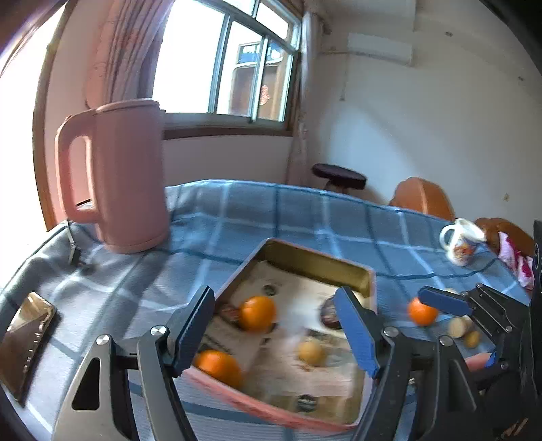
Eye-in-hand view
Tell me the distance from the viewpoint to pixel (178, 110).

The depth is 1.046 metres.

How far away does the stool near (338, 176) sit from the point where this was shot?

2.000 metres or so.

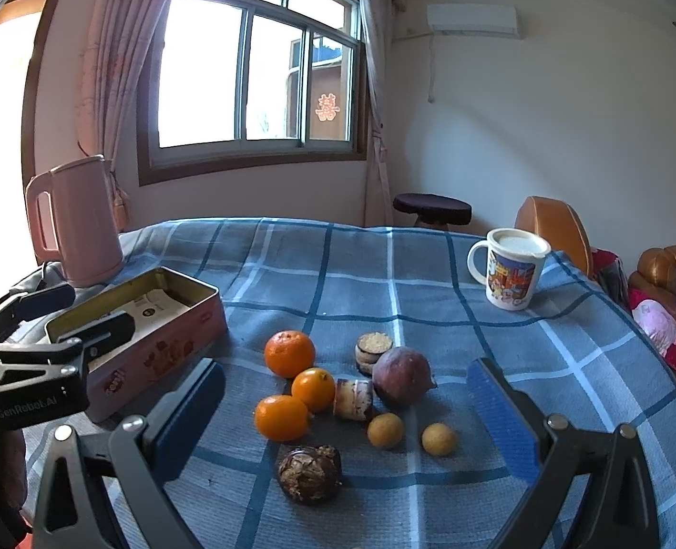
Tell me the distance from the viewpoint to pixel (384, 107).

The depth is 2.252 metres.

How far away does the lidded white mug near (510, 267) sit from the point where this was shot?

0.343 metres or so.

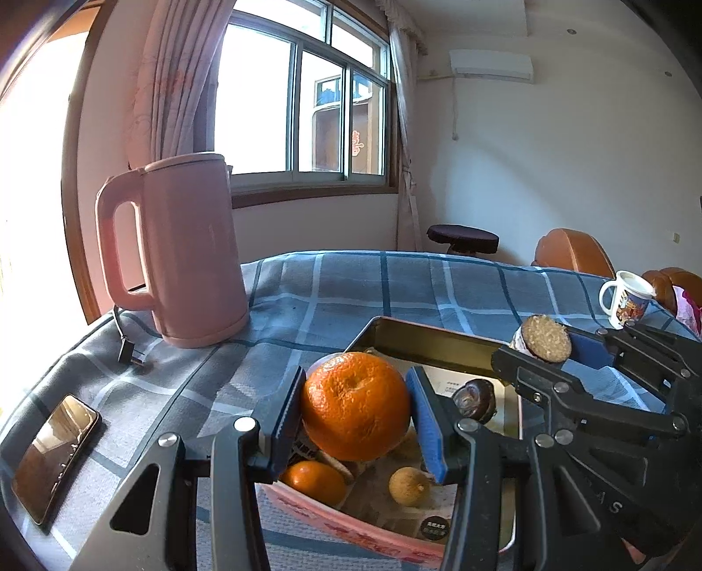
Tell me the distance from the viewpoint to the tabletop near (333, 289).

The depth is 0.398 metres.

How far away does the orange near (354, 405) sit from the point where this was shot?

0.092 metres or so.

